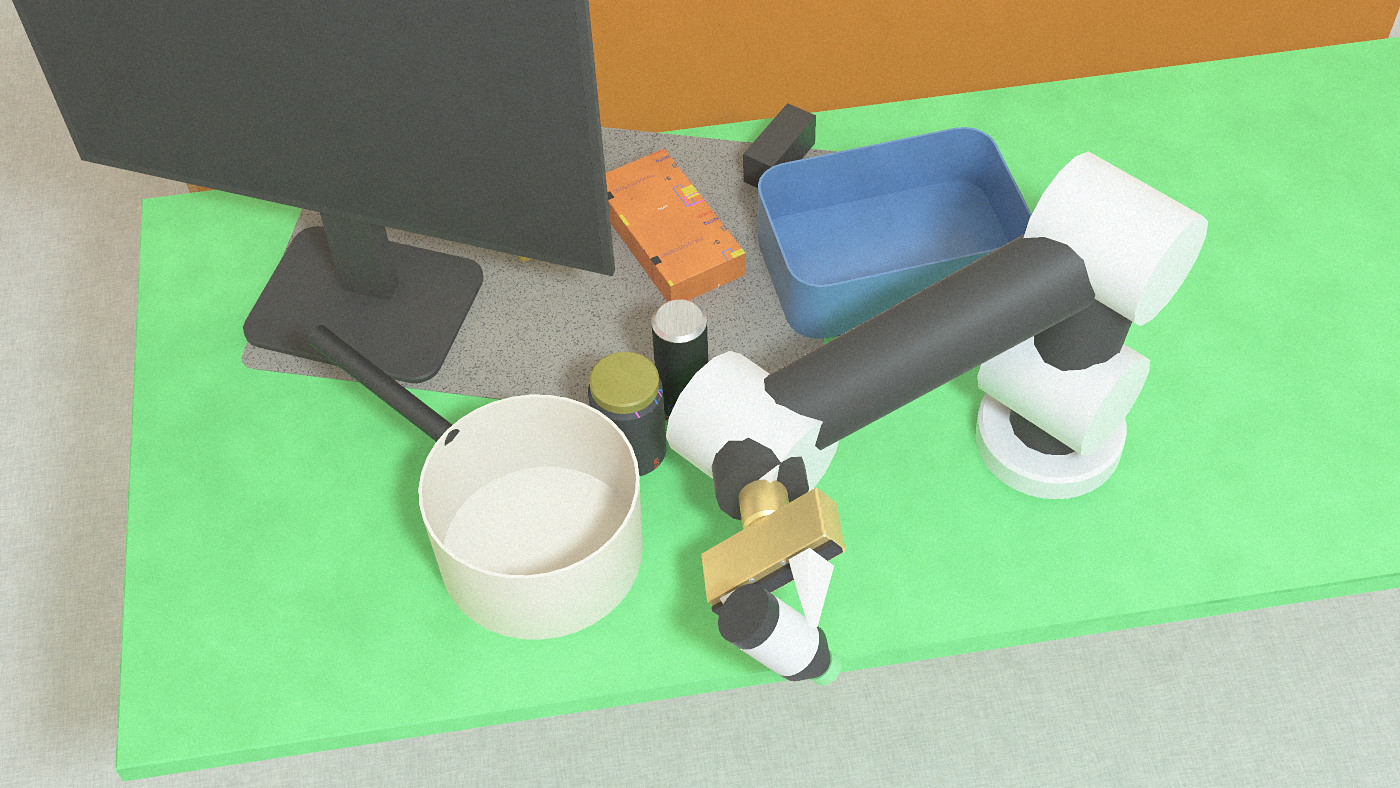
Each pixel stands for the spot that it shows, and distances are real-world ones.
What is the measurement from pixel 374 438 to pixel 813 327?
0.460 m

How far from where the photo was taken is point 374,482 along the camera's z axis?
1.751 m

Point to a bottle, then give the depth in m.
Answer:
(777, 636), 1.434 m

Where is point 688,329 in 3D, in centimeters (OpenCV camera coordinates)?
(-1.1, -6.1, 168.2)

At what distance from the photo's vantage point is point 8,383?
2.812 meters

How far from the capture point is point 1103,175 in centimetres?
153.6

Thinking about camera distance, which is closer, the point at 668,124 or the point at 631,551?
the point at 631,551

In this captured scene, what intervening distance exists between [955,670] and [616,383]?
0.993 meters

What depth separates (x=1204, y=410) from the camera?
5.829 feet

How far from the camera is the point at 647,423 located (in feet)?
5.505

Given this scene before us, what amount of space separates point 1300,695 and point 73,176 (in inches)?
85.25

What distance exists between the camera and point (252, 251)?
1.937 m

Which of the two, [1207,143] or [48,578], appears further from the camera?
[48,578]

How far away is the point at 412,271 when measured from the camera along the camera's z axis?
1.899 meters

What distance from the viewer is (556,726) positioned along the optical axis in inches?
95.70

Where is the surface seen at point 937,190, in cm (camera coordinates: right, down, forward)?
(26.2, -22.4, 195.9)

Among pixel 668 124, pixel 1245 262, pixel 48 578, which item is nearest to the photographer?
pixel 1245 262

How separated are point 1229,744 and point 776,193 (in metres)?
1.048

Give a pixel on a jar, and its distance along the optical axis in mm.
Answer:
(632, 404), 1650 mm
